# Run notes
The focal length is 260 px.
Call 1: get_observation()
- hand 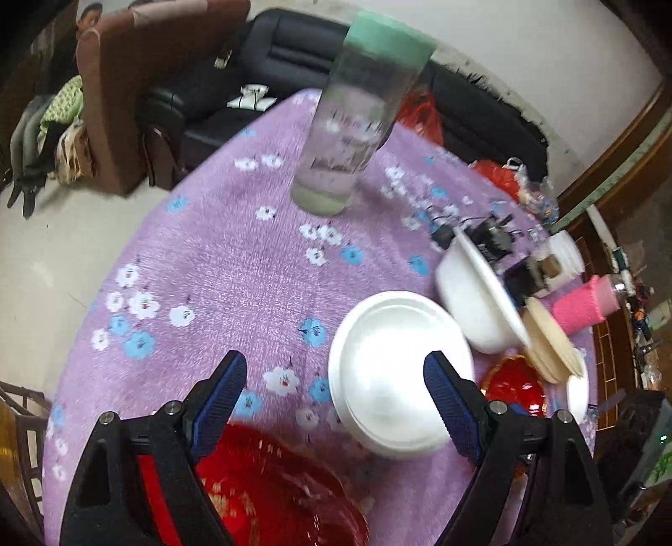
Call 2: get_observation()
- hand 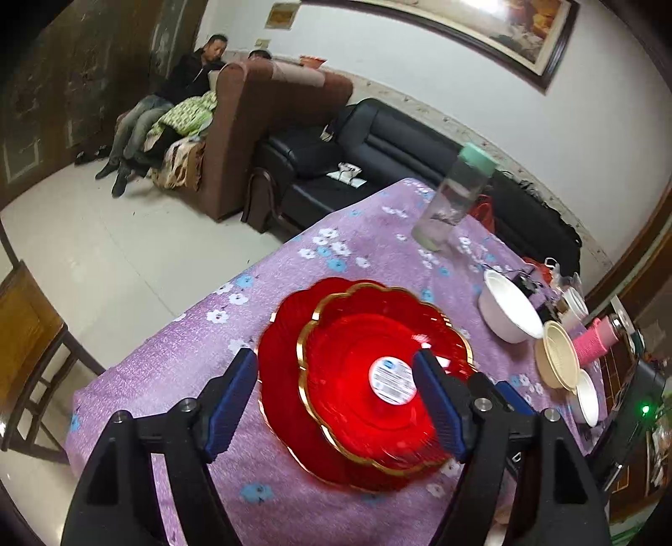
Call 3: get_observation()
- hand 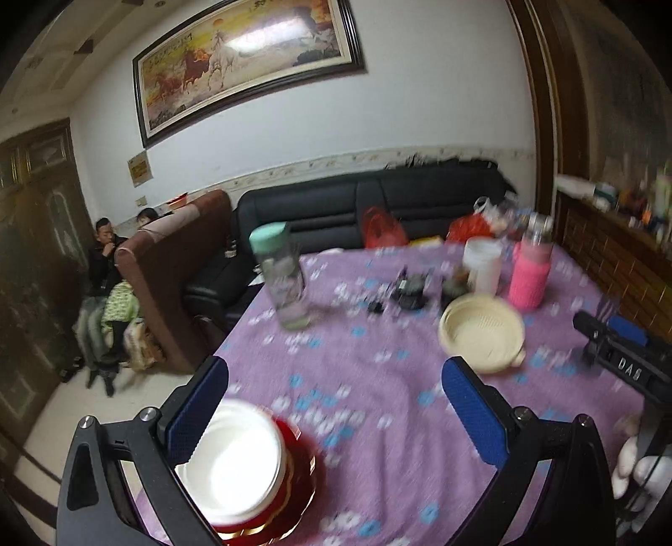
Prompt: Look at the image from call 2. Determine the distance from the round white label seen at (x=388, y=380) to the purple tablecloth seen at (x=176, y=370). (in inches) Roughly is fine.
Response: Around 7 in, point to point.

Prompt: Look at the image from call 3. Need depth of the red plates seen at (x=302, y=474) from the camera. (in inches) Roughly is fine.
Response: I'd say 9 in.

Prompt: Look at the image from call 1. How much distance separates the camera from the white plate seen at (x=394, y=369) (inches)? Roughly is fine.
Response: About 8 in from the camera.

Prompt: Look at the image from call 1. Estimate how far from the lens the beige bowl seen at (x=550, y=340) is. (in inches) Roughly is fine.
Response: Estimated at 9 in.

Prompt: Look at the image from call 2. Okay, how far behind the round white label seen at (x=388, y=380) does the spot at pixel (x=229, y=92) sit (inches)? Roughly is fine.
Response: Around 25 in deeper.

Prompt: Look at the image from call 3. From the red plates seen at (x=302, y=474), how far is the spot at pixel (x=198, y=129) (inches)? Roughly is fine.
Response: About 85 in apart.

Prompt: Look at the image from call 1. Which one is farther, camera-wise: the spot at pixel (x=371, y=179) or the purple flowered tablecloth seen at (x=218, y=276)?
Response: The more distant is the spot at pixel (x=371, y=179).

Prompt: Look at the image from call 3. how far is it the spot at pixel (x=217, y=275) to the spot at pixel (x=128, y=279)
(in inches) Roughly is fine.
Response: I'd say 21 in.

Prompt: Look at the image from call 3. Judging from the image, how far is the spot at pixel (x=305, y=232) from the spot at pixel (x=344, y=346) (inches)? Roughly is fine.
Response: ~47 in

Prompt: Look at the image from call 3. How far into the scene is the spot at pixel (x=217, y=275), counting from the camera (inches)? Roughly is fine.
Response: Somewhere near 54 in.

